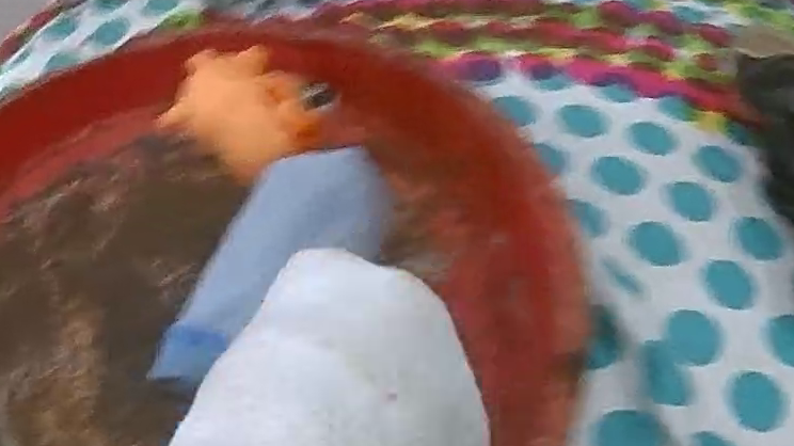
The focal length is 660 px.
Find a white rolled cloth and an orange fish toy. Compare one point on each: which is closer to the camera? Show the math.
White rolled cloth: pixel (330, 418), depth: about 9.6 cm
Orange fish toy: pixel (239, 104), depth: about 25.4 cm
Compare the depths: 9.6 < 25.4
Closer to the camera: white rolled cloth
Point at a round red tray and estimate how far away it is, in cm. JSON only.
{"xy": [527, 184], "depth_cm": 22.3}
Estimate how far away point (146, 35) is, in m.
0.352
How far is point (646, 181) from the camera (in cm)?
26.0
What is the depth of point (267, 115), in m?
0.244
